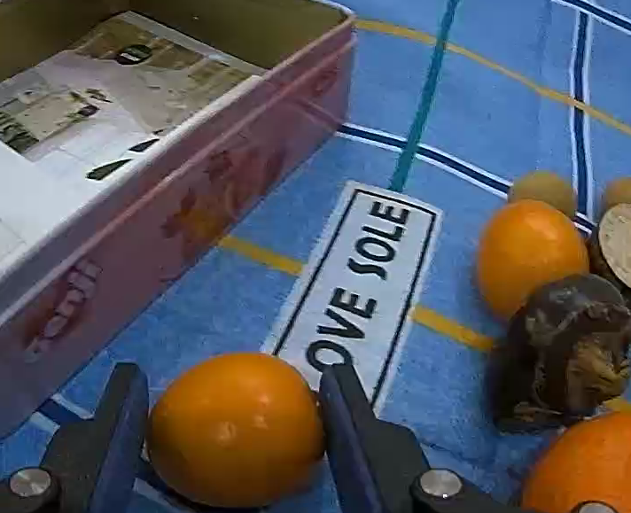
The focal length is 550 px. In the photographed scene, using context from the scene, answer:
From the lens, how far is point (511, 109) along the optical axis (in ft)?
0.789

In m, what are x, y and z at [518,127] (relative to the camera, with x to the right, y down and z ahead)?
(0.095, -0.058, 0.234)

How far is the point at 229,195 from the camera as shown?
16.9 cm

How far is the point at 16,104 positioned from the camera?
0.706 feet

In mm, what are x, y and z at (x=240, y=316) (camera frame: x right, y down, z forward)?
(-22, 18, 157)

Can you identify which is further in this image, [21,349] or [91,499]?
[21,349]

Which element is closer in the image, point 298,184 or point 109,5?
point 298,184

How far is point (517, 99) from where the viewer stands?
0.804 feet

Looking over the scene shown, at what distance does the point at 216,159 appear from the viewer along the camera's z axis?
154mm

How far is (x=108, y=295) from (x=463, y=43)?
8.66 inches

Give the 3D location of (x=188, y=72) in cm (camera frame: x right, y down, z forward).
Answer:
(-5.8, -8.7, 24.2)

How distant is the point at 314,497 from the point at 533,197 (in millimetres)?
124

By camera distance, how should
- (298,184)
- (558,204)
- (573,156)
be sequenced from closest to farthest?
1. (558,204)
2. (298,184)
3. (573,156)

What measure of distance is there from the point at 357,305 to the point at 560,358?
6.4 cm

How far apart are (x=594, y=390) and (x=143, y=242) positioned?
12.4cm

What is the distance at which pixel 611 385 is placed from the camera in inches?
4.68

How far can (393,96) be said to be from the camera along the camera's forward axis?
0.792 ft

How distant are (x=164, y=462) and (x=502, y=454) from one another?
8.7 cm

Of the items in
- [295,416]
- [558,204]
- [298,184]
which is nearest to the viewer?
[295,416]

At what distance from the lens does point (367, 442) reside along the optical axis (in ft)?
0.299

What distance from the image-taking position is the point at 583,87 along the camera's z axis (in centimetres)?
25.5

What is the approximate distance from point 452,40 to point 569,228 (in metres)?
0.152

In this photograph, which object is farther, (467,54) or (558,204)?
(467,54)
